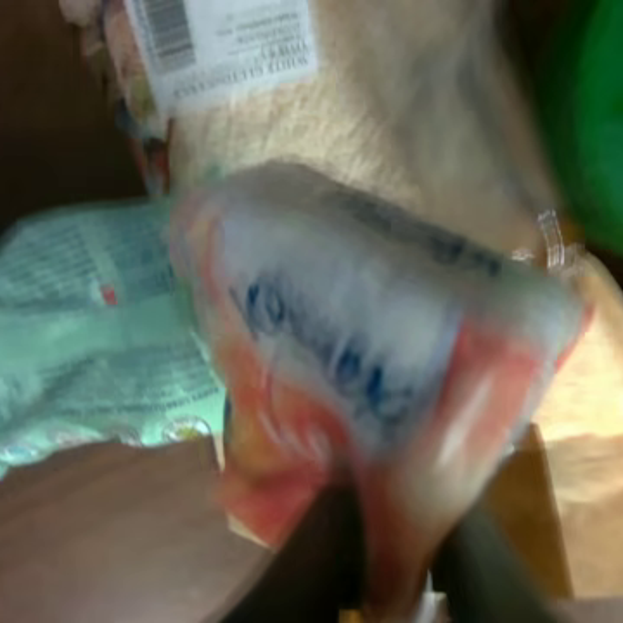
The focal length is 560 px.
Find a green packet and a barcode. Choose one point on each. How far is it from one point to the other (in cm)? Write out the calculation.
Green packet: pixel (54, 352), depth ≈ 15.7 cm
Barcode: pixel (166, 42), depth ≈ 14.7 cm
Gap in the image plane ≈ 9.0 cm
Depth gap = 15.7 − 14.7 = 1.0 cm
Total distance = √(gap in the image plane² + depth gap²) = √(9.0² + 1.0²) = 9.1 cm
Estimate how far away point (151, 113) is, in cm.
15.6
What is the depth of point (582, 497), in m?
0.174
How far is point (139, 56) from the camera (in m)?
0.150
